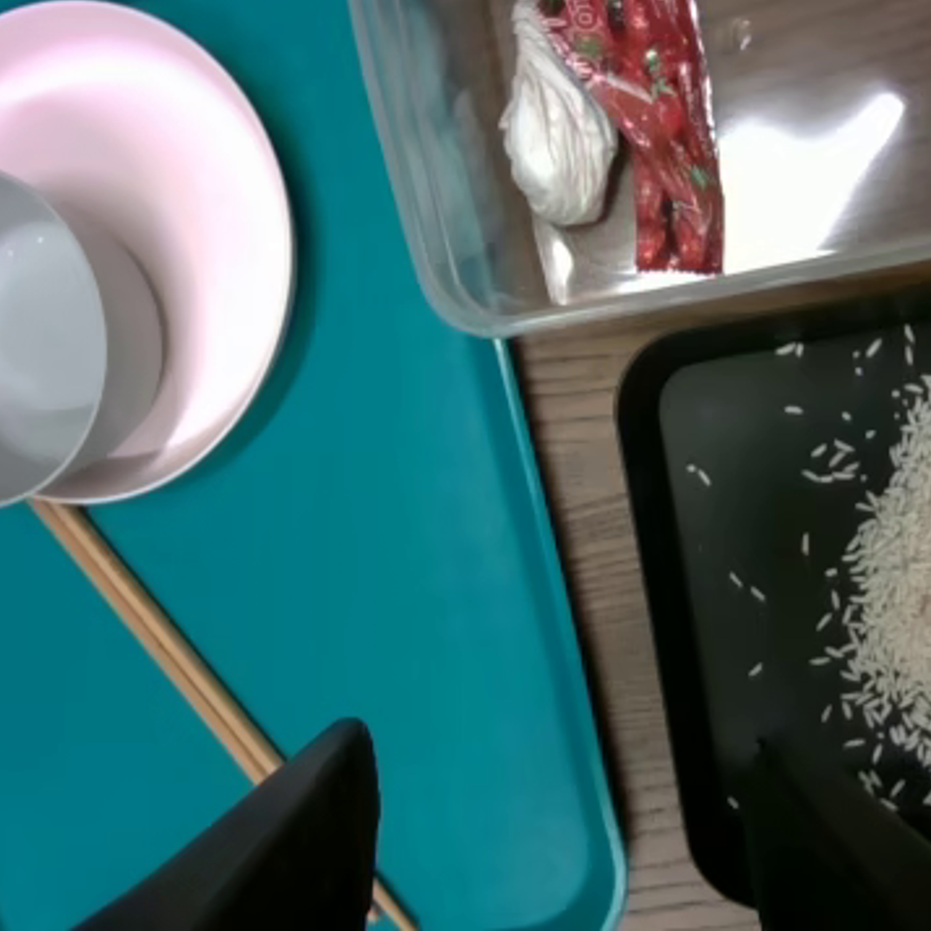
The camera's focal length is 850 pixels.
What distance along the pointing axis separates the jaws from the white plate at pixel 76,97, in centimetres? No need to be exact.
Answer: 28 centimetres.
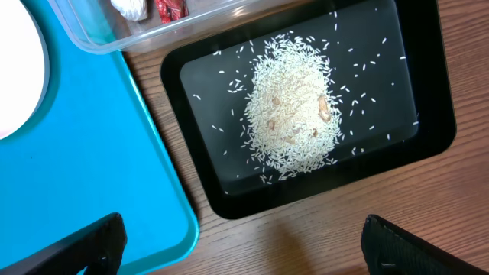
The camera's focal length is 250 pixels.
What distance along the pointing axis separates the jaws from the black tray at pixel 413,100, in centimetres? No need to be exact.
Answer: 21 centimetres.
